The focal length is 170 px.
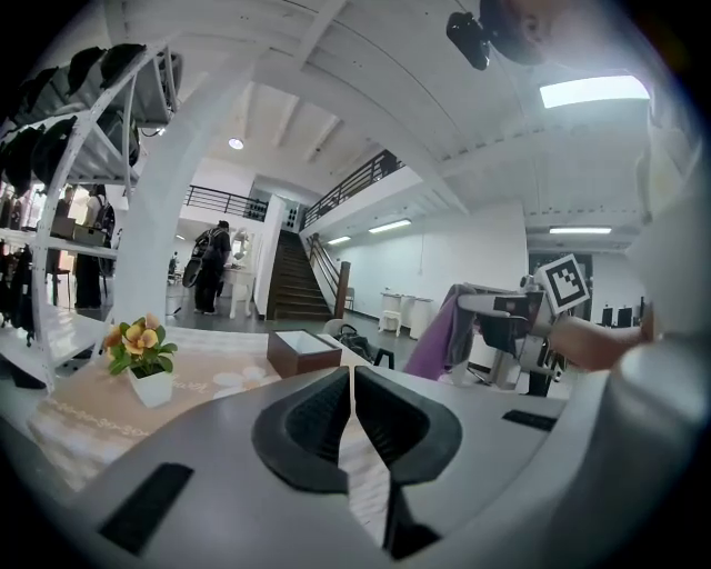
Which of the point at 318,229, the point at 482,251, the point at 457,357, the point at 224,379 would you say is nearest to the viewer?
the point at 457,357

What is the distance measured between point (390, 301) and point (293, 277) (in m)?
2.447

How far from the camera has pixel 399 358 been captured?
6.713ft

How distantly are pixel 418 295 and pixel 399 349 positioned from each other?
145.5 cm

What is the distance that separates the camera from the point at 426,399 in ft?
0.200

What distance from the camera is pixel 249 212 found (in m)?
5.577

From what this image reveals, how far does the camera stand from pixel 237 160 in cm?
462.6

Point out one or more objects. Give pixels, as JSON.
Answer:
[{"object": "box", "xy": [302, 349]}]

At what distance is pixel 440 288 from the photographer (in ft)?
9.917

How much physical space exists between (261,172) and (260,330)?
618.3cm

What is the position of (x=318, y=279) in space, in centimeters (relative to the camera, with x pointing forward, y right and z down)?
(470.2, -95.2, -18.3)

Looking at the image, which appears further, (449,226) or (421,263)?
(421,263)

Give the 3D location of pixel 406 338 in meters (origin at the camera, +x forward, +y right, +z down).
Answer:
(2.991, 1.016, 0.986)

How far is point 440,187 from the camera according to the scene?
2101mm

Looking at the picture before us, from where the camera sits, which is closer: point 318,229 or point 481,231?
point 481,231

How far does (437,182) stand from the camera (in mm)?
2032

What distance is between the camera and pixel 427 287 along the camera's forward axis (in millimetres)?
3260

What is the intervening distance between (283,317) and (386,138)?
10.206ft
